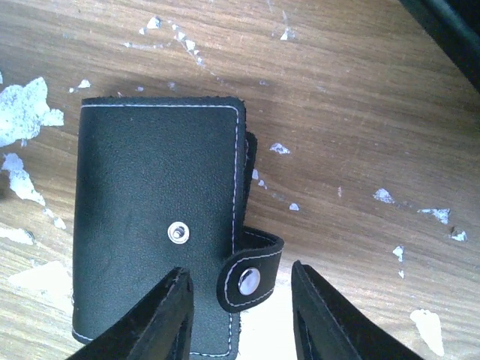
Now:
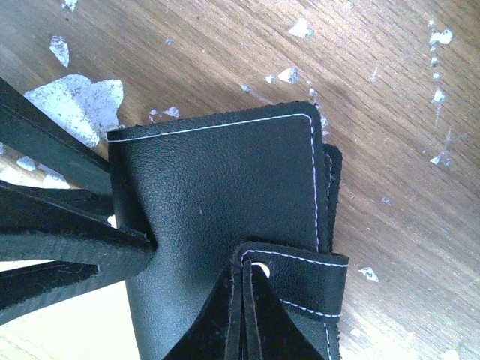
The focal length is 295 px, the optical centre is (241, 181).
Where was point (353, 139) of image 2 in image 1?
[218, 48]
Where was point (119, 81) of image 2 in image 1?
[41, 78]
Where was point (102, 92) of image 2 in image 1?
[32, 91]
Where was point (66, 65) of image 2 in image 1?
[1, 82]
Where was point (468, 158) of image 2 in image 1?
[307, 25]
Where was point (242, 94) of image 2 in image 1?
[127, 50]
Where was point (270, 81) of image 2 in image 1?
[143, 32]
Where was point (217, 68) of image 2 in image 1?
[104, 40]
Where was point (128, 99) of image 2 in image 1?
[51, 88]
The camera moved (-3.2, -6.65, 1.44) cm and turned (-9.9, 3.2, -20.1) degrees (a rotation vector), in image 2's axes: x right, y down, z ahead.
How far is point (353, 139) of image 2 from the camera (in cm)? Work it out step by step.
Same point in image 1: (218, 48)
Lens distortion: small
Corrected for the turn = (218, 48) rotated by (9.9, -3.2, 20.1) degrees = (260, -21)
Parallax in y = -21 - 139 = -160 px
Pixels from centre = -21 - 181 = -202 px
Depth = (focal length * move down - pixels from centre * move ahead) / parallax = (295 * (-6.65) - (-202) * 1.44) / (-160) = (-1961.75 - (-290.88)) / (-160) = -1670.87 / (-160) = 10.4 cm
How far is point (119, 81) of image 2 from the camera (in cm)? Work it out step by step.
Same point in image 1: (41, 78)
Lens distortion: small
Corrected for the turn = (41, 78) rotated by (9.9, -3.2, 20.1) degrees = (58, -66)
Parallax in y = -66 - 81 = -147 px
Pixels from centre = -66 - 181 = -247 px
Depth = (focal length * move down - pixels from centre * move ahead) / parallax = (295 * (-6.65) - (-247) * 1.44) / (-147) = (-1961.75 - (-355.68)) / (-147) = -1606.07 / (-147) = 10.9 cm
